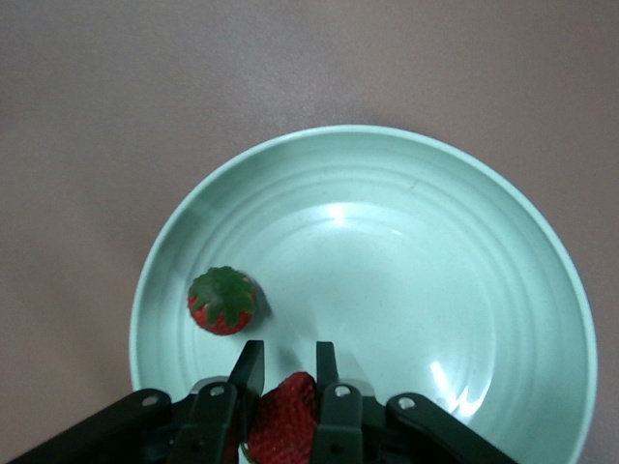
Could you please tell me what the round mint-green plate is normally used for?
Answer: Serving or holding food
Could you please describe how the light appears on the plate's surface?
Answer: The light makes bright, shiny reflections on the plate's glossy surface.
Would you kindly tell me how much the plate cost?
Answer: I'm sorry, but the photo doesn't show what the plate cost, so I can't tell.
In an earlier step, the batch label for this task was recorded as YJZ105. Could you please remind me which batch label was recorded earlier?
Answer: The batch label recorded earlier was YJZ105.
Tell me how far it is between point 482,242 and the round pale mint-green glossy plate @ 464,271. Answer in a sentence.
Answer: Point 482,242 and the round pale mint-green glossy plate @ 464,271 sit about 0.6 inches from each other.
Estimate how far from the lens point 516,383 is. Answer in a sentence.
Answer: From where the picture was taken, point 516,383 is about 6.6 inches away.
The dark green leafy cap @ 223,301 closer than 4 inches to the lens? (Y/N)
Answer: N
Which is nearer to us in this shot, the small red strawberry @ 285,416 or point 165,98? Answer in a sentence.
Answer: Comparing the small red strawberry @ 285,416 with point 165,98, the nearer to the camera is the small red strawberry @ 285,416.
